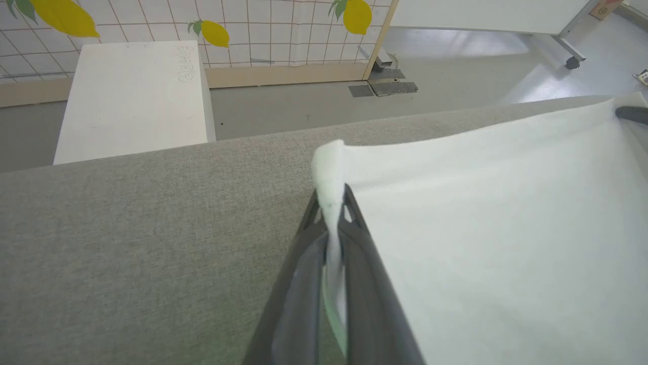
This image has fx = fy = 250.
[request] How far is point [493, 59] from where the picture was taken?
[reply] 1.083 metres.
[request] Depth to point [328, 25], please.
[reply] 0.600 metres.
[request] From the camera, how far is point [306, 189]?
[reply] 0.159 metres.
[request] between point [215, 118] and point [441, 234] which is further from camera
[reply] Point [215, 118].
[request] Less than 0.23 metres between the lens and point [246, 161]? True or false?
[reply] True.
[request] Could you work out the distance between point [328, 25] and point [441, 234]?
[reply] 0.607 metres.
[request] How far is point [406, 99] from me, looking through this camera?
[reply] 0.810 metres.
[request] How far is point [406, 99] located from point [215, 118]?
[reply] 0.587 metres.
